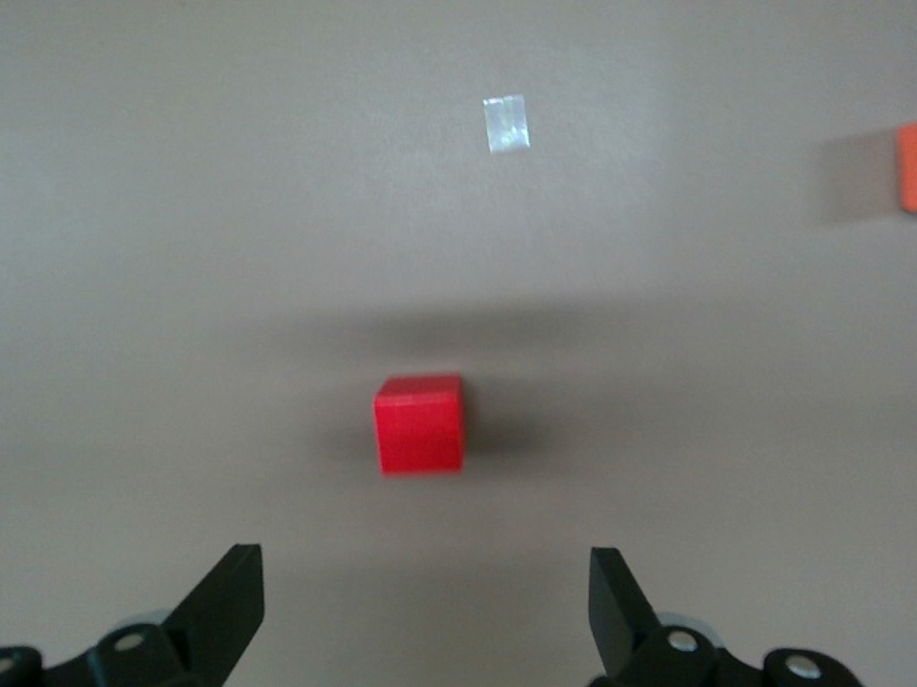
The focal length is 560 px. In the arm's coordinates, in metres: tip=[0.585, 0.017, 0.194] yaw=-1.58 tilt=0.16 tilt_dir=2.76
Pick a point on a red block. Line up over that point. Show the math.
Red block: pixel (419, 408)
Going straight down, the gripper lands at: (463, 381)
Gap right in the picture ≈ -0.024 m
Gap up in the picture ≈ -0.008 m
Picture right, in the arm's axes = (cos(yaw), sin(yaw)) = (cos(-1.58), sin(-1.58)) = (-0.009, -1.000)
Picture up, in the arm's axes = (-sin(yaw), cos(yaw)) = (1.000, -0.009)
Move = gap right × picture right + gap up × picture up = -0.024 × (-0.009, -1.000) + (-0.008) × (1.000, -0.009) = (-0.008, 0.024) m
Target = tip + move = (0.585, 0.017) + (-0.008, 0.024) = (0.577, 0.041) m
Distance to move = √((-0.008)² + 0.024²) = 0.025 m
Lined up already (within 0.02 m)? 0.025 ≥ 0.02, so no
